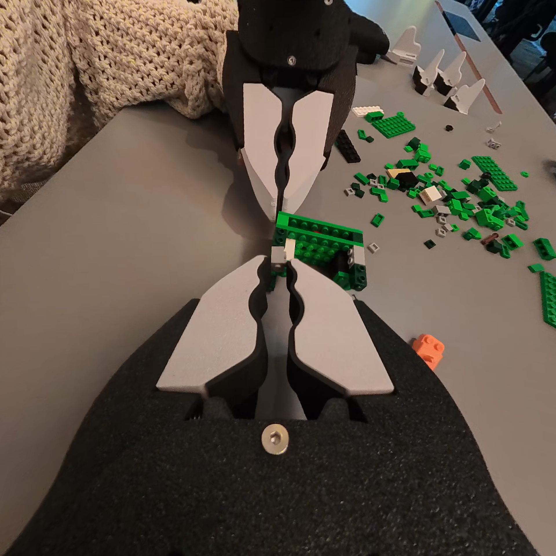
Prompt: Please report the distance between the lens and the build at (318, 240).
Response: about 16.7 centimetres

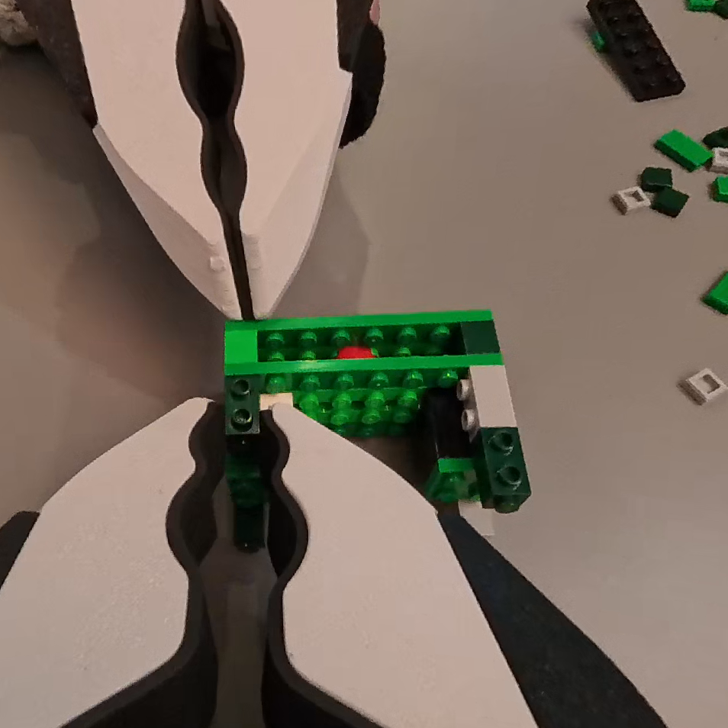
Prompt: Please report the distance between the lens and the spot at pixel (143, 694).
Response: about 5.9 centimetres

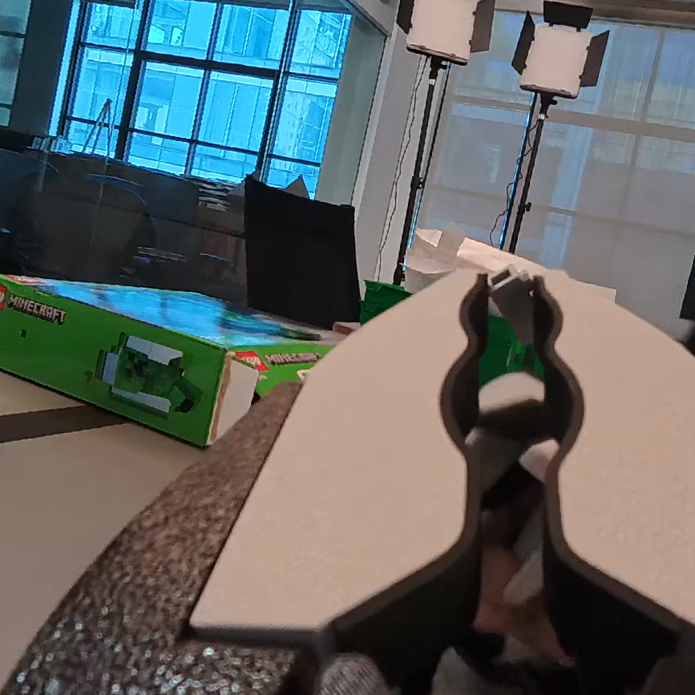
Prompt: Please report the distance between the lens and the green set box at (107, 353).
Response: about 56.3 centimetres

